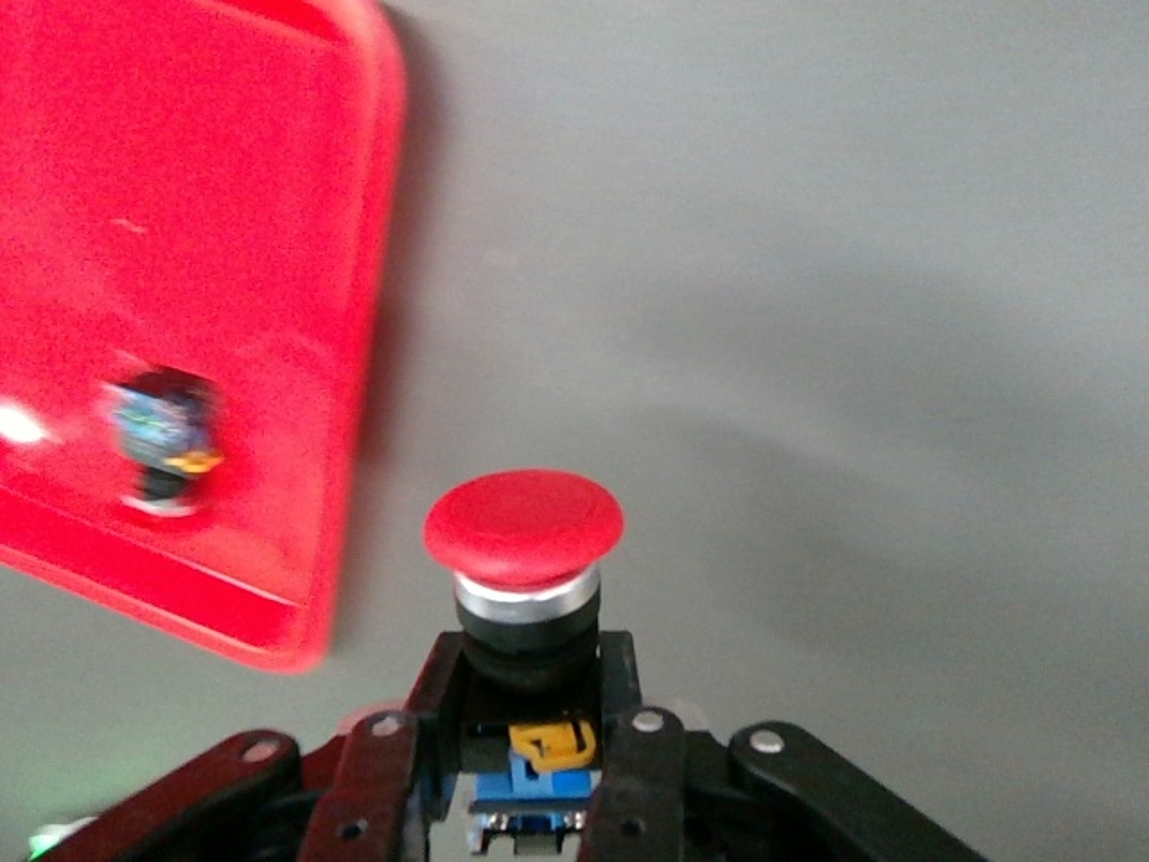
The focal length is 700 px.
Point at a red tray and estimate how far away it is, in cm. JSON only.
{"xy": [201, 148], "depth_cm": 28.5}
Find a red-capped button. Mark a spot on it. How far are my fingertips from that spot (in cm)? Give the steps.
Where the fingertips would meet: at (536, 701), depth: about 16.4 cm
Red-capped button: at (521, 530), depth: about 12.4 cm
Forward = object depth - fingertip depth = 12.4 - 16.4 = -4.0 cm
Right of the fingertips: about 0.0 cm
Down from the fingertips: about -4.6 cm
Straight-line distance = sqrt(forward^2 + right^2 + down^2) = sqrt((-4.0)^2 + 0.0^2 + (-4.6)^2) = 6.1 cm
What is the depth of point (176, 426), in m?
0.314
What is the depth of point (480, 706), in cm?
13.4
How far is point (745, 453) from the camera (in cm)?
28.9
